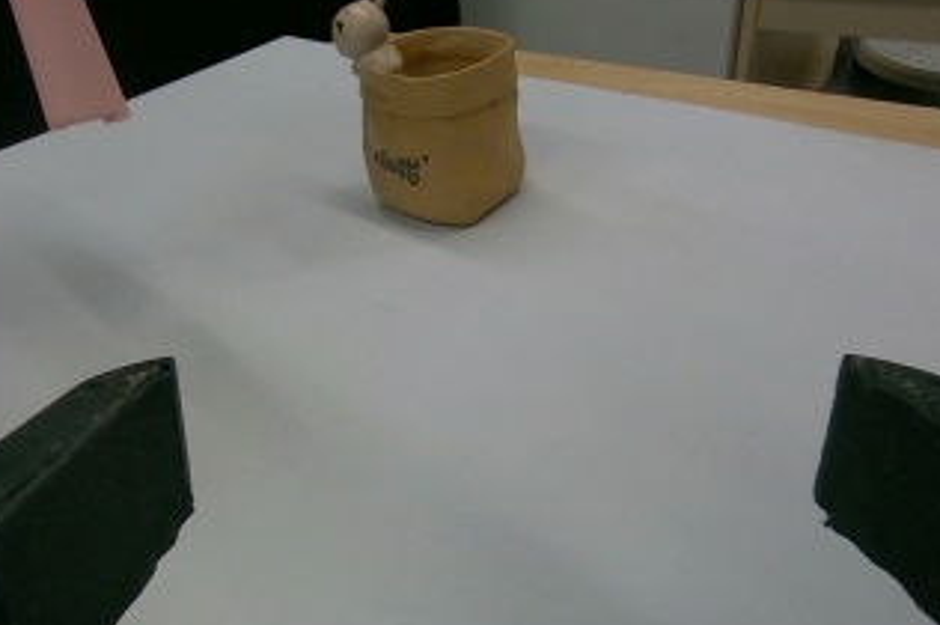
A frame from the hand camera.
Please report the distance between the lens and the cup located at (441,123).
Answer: 29.3 cm
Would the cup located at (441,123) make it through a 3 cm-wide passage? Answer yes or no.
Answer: no
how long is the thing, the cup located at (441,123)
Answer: 10.5 cm
